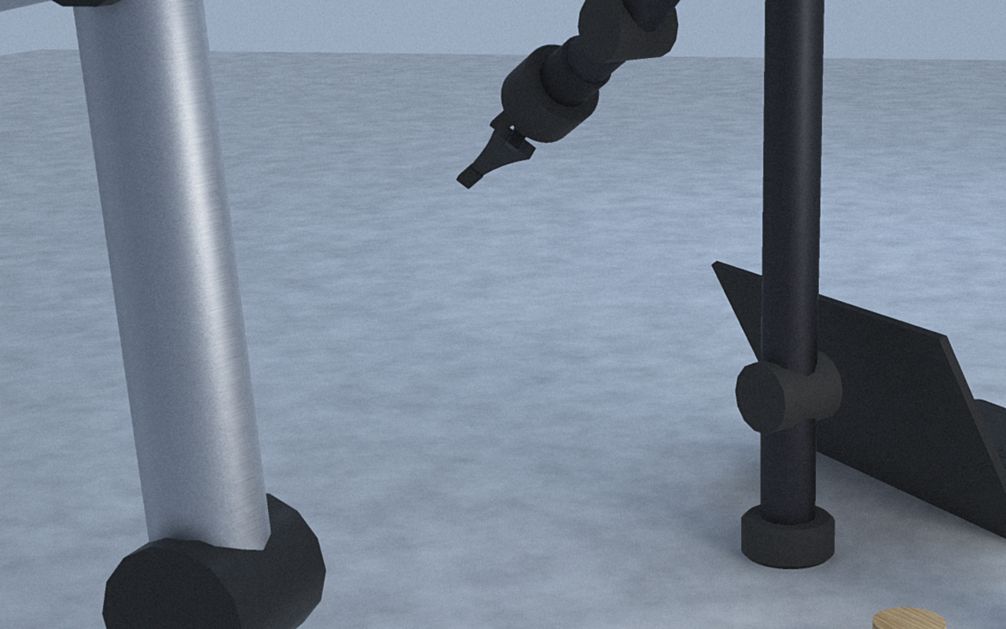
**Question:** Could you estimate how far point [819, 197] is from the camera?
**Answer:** 1.46 m.

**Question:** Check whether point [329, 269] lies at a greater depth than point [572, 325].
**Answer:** Yes.

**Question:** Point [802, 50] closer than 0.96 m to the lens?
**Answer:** No.

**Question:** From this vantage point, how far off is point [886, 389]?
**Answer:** 1.58 m.

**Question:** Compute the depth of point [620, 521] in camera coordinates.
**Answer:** 1.63 m.

